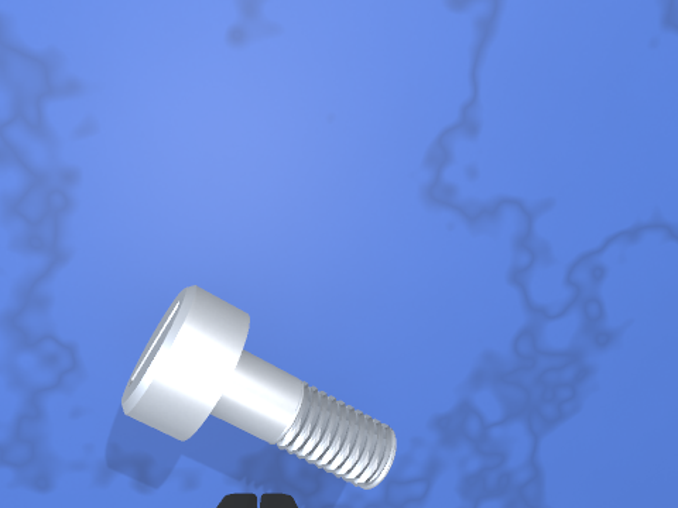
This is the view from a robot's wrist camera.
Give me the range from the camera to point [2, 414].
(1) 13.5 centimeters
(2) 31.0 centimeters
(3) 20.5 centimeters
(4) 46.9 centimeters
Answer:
(1) 13.5 centimeters
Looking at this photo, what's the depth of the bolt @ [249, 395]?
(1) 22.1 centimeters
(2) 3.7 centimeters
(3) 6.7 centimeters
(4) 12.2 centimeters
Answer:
(4) 12.2 centimeters
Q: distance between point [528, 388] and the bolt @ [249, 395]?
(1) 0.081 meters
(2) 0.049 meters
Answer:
(1) 0.081 meters
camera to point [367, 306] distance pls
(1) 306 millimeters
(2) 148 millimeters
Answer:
(2) 148 millimeters
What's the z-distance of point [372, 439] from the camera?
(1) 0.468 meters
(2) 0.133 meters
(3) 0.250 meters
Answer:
(2) 0.133 meters
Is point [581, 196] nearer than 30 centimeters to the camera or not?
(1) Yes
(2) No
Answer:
(1) Yes
